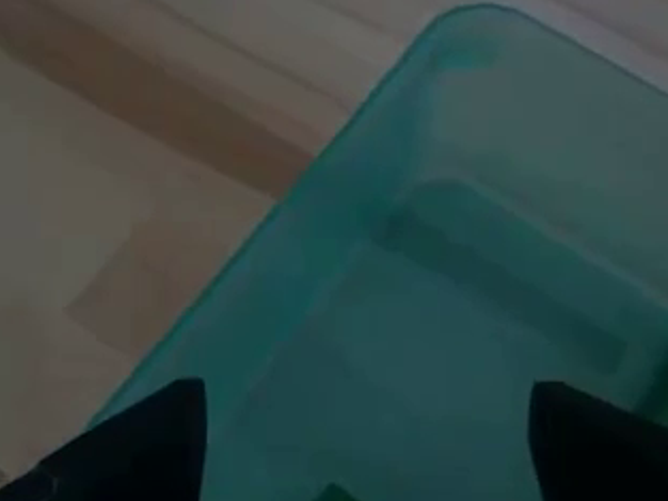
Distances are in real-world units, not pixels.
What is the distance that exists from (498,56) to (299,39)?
0.247ft

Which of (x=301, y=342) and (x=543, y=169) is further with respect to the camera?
(x=543, y=169)

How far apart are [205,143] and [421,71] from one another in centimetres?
8.5

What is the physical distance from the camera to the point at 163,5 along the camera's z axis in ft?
0.884

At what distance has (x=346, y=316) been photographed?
0.710 ft

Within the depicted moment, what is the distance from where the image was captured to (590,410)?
0.090 m

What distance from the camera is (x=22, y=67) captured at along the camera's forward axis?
25.3 centimetres

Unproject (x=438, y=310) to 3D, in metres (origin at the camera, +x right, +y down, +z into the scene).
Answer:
(0.033, 0.019, 0.219)

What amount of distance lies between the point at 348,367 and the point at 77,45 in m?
0.158

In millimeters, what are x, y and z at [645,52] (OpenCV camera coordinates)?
(119, -76, 273)

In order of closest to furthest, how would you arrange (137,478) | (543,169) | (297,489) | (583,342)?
(137,478)
(297,489)
(583,342)
(543,169)

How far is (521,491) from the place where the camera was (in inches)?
7.71

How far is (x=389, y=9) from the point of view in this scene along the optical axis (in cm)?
27.5

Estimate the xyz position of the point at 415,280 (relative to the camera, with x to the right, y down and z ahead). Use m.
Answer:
(0.026, 0.010, 0.223)

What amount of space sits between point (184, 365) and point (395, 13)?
0.160 meters

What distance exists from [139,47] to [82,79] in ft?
0.081

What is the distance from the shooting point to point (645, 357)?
21.6 cm

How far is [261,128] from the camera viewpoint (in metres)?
0.247

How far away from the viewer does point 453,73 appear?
0.262 meters

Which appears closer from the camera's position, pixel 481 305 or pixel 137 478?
pixel 137 478

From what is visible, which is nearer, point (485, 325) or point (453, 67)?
point (485, 325)

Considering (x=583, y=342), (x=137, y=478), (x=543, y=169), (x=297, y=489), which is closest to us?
(x=137, y=478)

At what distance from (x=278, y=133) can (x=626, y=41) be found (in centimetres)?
14.1
